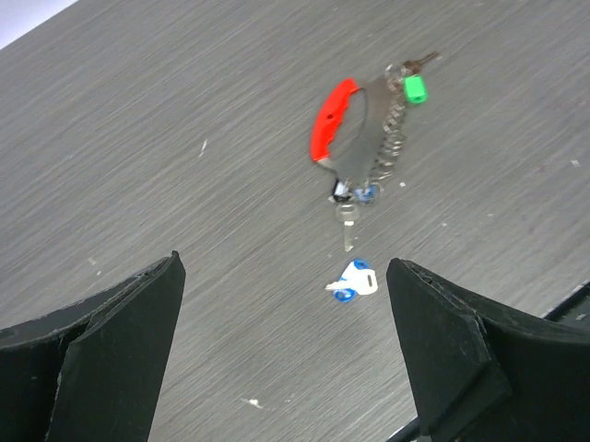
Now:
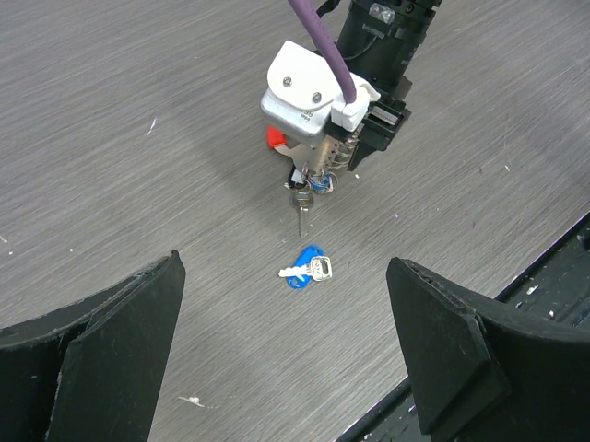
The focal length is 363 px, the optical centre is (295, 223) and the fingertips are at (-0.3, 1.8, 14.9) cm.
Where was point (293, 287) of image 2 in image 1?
[340, 300]
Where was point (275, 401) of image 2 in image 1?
[325, 405]
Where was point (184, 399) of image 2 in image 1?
[246, 401]
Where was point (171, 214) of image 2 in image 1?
[226, 232]
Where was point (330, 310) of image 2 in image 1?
[375, 323]
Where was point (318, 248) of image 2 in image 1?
[363, 261]
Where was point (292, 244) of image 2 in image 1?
[338, 258]
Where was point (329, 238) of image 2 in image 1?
[374, 250]
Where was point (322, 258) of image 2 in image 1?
[367, 271]
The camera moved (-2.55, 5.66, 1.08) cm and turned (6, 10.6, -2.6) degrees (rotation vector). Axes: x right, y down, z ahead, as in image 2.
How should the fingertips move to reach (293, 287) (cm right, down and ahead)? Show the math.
In image 1: (340, 300)
Lens distortion: small
Corrected for the turn = (340, 300) rotated by (-6, -10.6, 2.6) degrees = (268, 341)
Parallax in y = 341 - 287 = 54 px
Pixels from centre = 341 - 223 = 118 px
Depth = (focal length * move down - pixels from centre * move ahead) / parallax = (363 * 5.66 - 118 * 1.08) / 54 = (2054.58 - 127.44) / 54 = 1927.14 / 54 = 35.7 cm
Right of the camera = (x - centre x) * depth / focal length = (293 - 295) * 35.7 / 363 = -0.2 cm
Down from the camera = (y - centre y) * depth / focal length = (287 - 223) * 35.7 / 363 = 6.3 cm
Offset = (right, down, depth) - fingertips = (-0.2, 6.3, 35.7) - (-0.3, 1.8, 14.9) = (0.1, 4.5, 20.8) cm
Would the fingertips close on that exact spot? no
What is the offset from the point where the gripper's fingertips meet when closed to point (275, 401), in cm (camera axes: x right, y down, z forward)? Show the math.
In image 1: (325, 405)
Lens distortion: small
Corrected for the turn = (325, 405) rotated by (-6, -10.6, 2.6) degrees = (248, 456)
Parallax in y = 456 - 401 = 55 px
Pixels from centre = 456 - 223 = 233 px
Depth = (focal length * move down - pixels from centre * move ahead) / parallax = (363 * 5.66 - 233 * 1.08) / 55 = (2054.58 - 251.64) / 55 = 1802.94 / 55 = 32.8 cm
Right of the camera: about -1.9 cm
Down from the camera: about 16.2 cm
Offset = (right, down, depth) - fingertips = (-1.9, 16.2, 32.8) - (-0.3, 1.8, 14.9) = (-1.6, 14.4, 17.9) cm
Would the fingertips close on that exact spot? no
